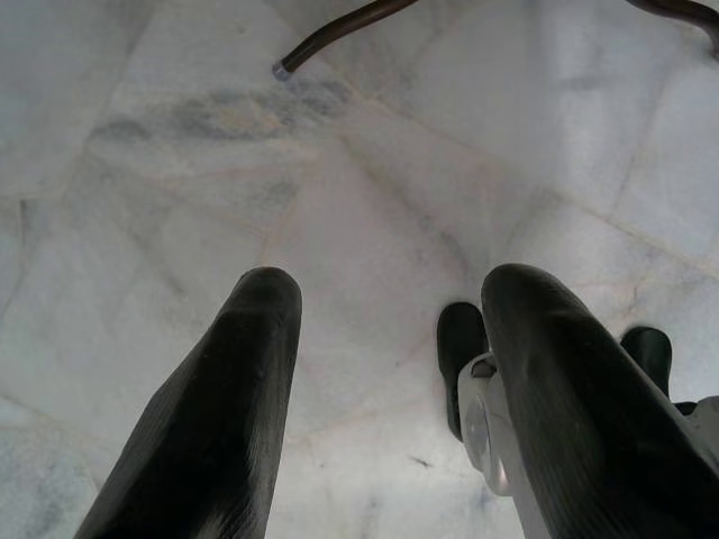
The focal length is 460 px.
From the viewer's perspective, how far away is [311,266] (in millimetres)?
655

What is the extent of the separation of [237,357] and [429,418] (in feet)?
2.029

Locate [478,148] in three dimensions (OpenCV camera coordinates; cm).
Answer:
(16.8, -17.5, 66.6)

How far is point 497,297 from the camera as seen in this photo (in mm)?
95

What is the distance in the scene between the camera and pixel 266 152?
66.2cm

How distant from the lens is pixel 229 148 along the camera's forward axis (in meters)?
0.664

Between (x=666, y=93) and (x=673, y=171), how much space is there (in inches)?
4.48

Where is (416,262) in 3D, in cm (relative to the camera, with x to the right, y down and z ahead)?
(7.5, -0.9, 65.0)

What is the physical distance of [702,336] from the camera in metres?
0.636

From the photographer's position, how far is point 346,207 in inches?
25.78

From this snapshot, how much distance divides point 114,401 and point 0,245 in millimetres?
290

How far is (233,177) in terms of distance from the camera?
66.4 centimetres

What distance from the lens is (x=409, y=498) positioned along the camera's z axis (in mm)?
641

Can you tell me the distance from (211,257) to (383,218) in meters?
0.255

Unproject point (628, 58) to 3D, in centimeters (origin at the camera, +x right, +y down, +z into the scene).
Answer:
(38.7, -30.6, 66.1)

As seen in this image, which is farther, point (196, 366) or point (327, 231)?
point (327, 231)

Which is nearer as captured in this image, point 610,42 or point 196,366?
point 196,366

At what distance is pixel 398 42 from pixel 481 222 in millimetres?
287

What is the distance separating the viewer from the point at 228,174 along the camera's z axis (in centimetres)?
66.4

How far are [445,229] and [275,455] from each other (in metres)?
0.590
